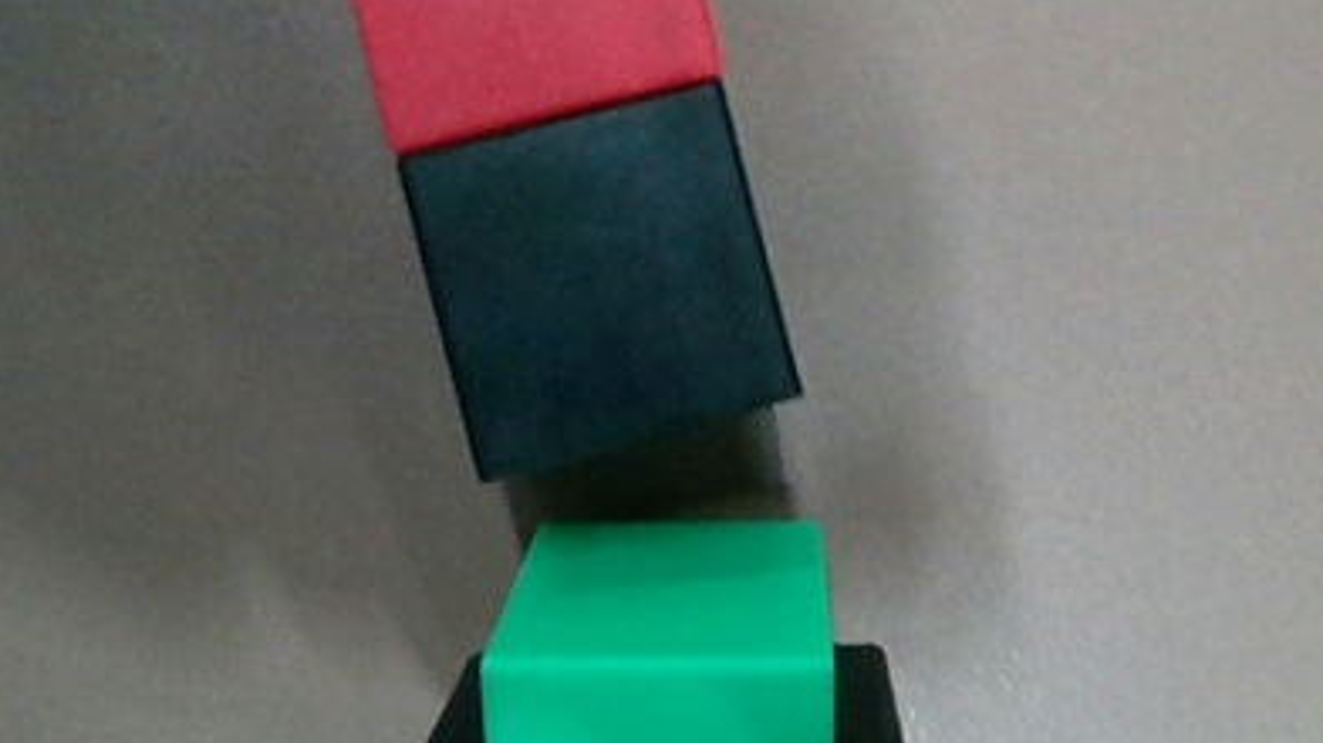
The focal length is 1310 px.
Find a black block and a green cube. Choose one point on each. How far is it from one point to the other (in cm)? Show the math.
Black block: pixel (592, 244), depth ≈ 13.0 cm
Green cube: pixel (659, 667), depth ≈ 12.6 cm
Offset across the image ≈ 4.1 cm
Depth offset = 13.0 - 12.6 = 0.4 cm
Total distance = √(offset across the image² + depth offset²) = √(4.1² + 0.4²) = 4.1 cm
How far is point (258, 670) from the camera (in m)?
0.17
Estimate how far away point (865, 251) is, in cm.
17.2
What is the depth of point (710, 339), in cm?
13.1
